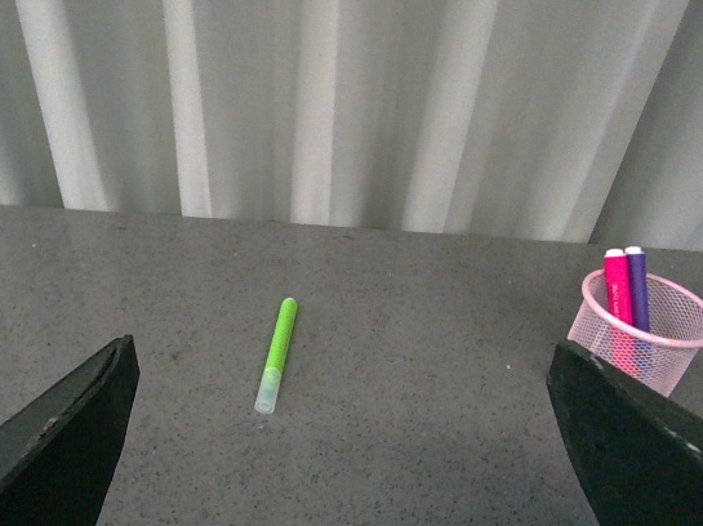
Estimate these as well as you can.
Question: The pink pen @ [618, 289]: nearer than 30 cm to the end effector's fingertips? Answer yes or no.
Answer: no

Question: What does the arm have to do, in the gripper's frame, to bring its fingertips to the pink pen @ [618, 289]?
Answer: 24.1 cm right / 15.0 cm down / 24.4 cm forward

